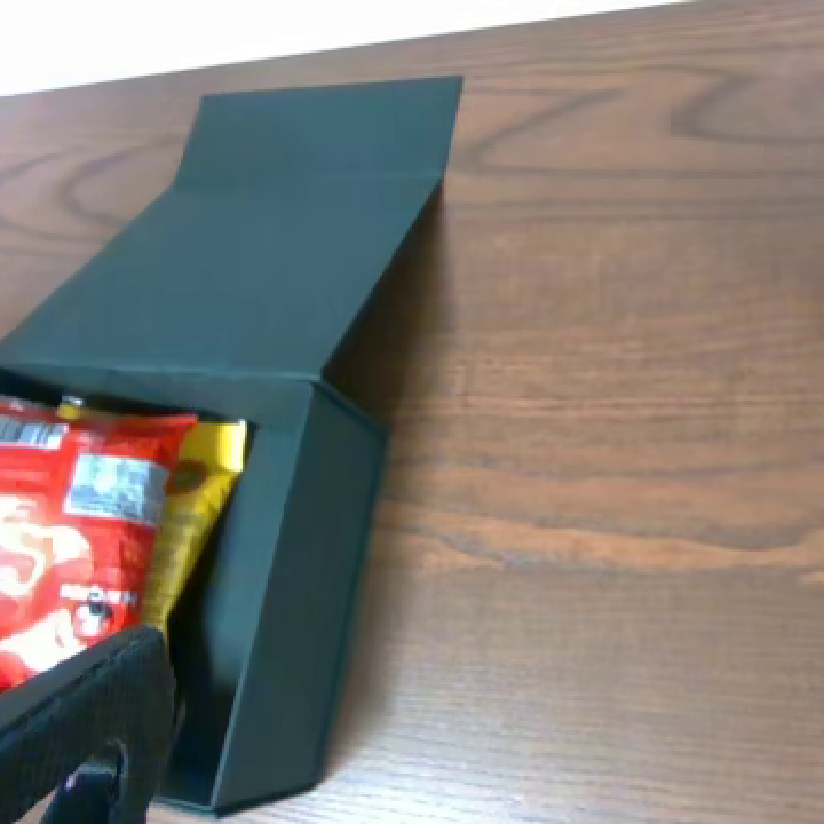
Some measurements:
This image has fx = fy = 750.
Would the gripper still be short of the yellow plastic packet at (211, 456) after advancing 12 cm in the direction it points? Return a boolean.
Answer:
True
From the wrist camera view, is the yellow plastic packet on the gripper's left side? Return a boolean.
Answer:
True
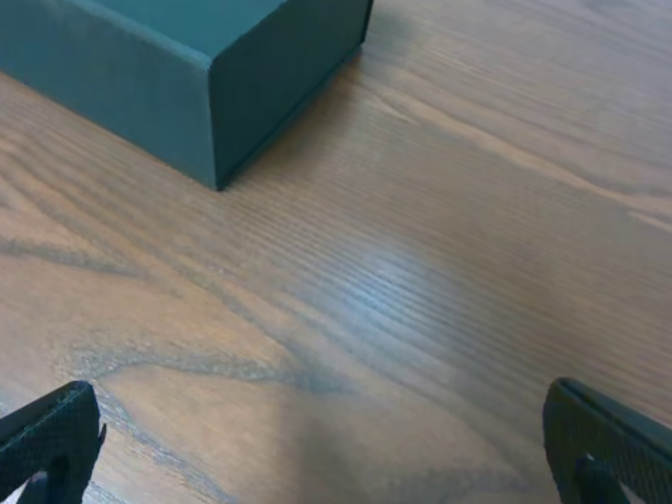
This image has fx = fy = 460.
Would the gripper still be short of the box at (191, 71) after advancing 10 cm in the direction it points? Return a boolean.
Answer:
True
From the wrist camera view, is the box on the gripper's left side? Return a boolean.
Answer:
True
